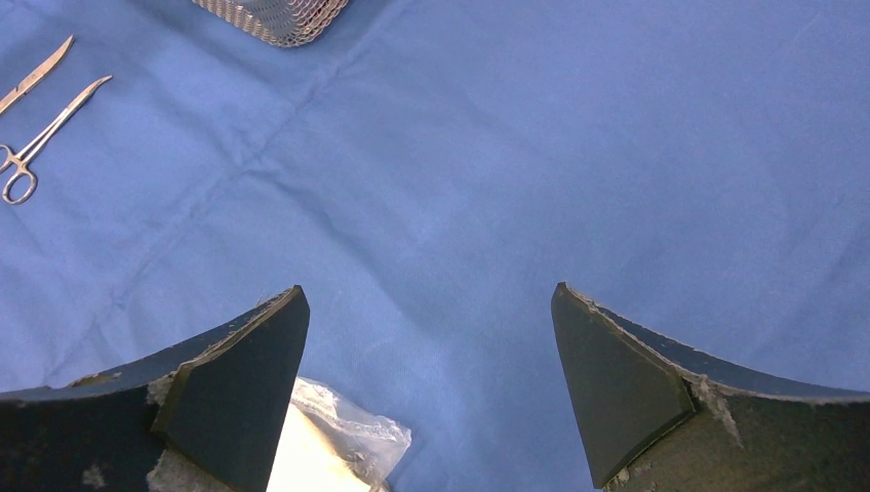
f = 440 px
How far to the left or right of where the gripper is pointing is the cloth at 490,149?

right: 4.0 centimetres

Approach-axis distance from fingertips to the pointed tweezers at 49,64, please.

27.5 centimetres

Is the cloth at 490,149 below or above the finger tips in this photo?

above

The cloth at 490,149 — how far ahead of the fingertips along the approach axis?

15.3 centimetres

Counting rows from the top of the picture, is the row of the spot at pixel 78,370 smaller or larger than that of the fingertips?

larger

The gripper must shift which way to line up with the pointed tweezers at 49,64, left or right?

left

